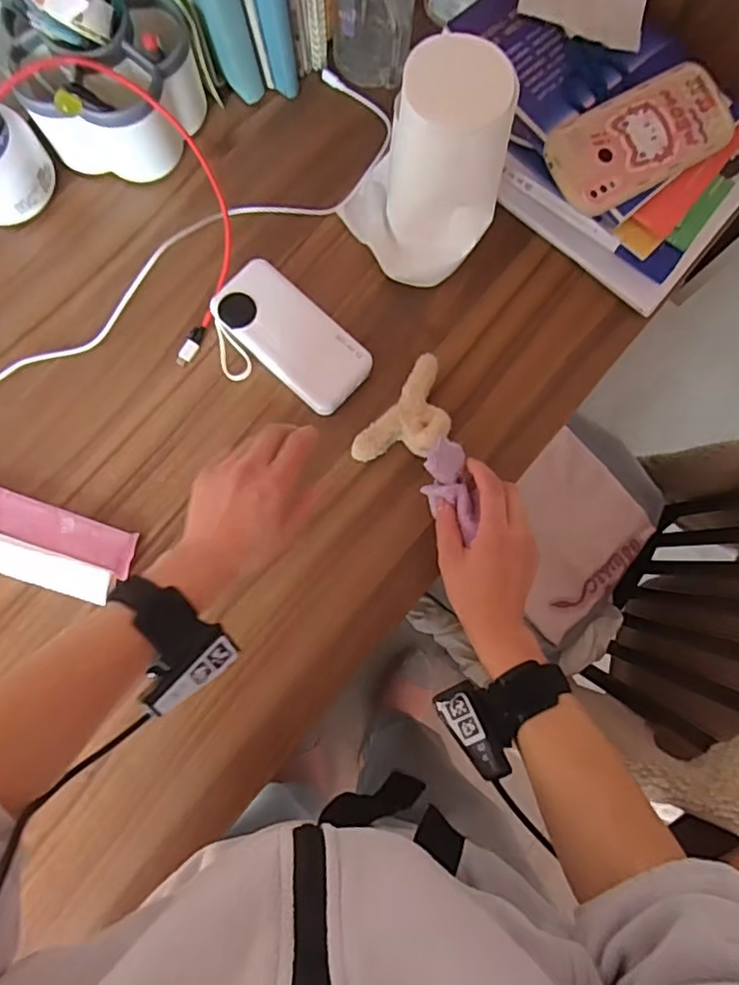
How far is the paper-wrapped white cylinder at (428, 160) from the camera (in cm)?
50.9
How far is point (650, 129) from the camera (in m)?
0.53
